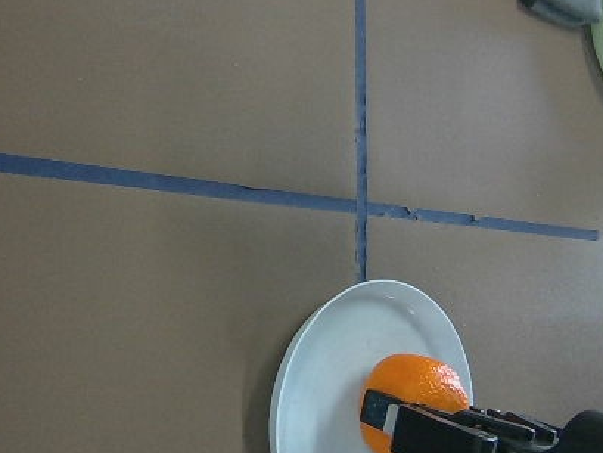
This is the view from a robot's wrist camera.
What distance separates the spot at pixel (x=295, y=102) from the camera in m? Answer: About 0.471 m
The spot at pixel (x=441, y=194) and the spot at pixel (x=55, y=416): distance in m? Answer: About 0.341 m
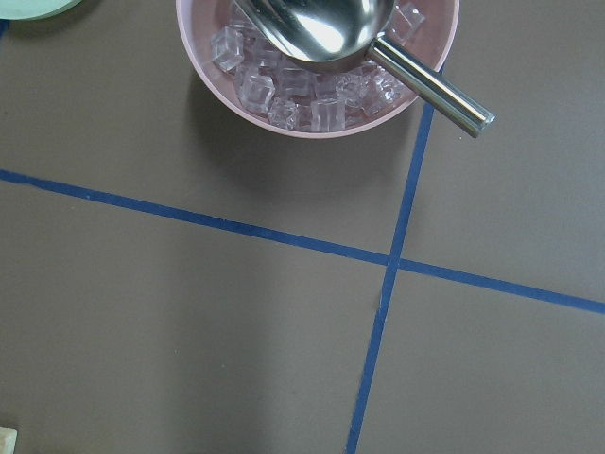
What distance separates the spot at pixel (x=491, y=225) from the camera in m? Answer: About 0.405 m
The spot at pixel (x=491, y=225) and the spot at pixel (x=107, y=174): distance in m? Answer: About 0.359 m
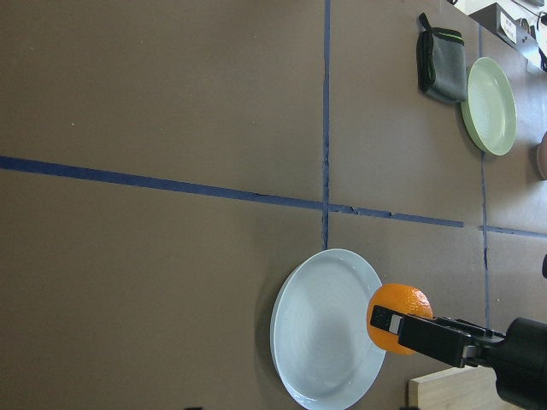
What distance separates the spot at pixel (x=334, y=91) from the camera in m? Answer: About 0.526 m
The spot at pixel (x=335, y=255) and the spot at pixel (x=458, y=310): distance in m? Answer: About 0.310 m
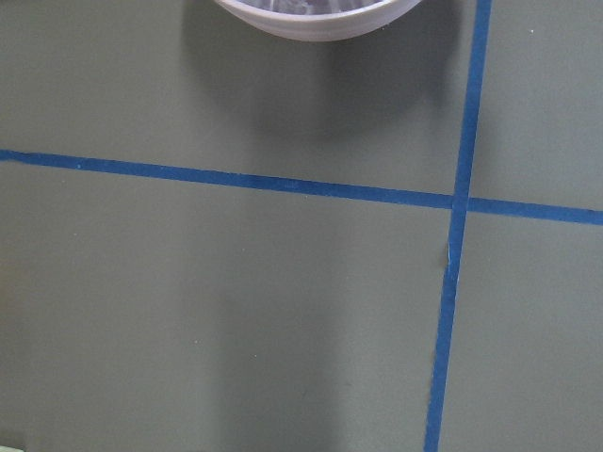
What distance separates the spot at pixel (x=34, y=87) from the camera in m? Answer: About 0.346 m
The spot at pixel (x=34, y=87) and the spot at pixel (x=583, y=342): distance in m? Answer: About 0.452 m
